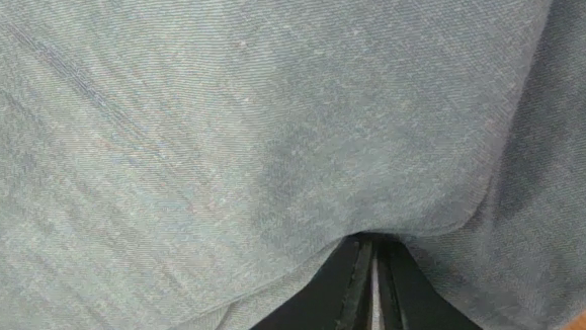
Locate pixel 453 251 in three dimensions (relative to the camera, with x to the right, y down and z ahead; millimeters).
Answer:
(35, 19, 137)

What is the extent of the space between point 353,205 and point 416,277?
0.032 m

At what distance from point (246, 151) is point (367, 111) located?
0.103ft

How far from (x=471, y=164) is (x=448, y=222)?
1.5cm

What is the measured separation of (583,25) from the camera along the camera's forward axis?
112mm

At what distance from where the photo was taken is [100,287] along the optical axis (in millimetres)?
187

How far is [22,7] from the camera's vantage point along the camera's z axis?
16.3cm

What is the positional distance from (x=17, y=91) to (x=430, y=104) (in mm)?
106

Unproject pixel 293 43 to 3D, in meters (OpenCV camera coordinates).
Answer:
(0.001, -0.024, 0.131)

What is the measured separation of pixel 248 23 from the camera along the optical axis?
0.134 m

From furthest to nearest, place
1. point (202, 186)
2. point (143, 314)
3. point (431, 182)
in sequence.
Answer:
point (143, 314) > point (202, 186) > point (431, 182)

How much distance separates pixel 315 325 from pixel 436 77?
0.054 metres

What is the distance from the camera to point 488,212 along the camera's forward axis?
132mm

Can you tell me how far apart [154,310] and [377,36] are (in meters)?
0.103

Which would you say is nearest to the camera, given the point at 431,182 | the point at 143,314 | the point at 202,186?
the point at 431,182

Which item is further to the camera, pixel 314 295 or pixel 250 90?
pixel 250 90

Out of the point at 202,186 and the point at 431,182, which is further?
the point at 202,186

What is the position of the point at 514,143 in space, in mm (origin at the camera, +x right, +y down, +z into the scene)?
(44, -4, 125)

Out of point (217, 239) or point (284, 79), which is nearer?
point (284, 79)

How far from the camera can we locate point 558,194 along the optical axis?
0.409 feet

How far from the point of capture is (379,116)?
0.129 metres

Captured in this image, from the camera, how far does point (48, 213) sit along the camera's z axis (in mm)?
183

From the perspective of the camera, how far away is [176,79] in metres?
0.150
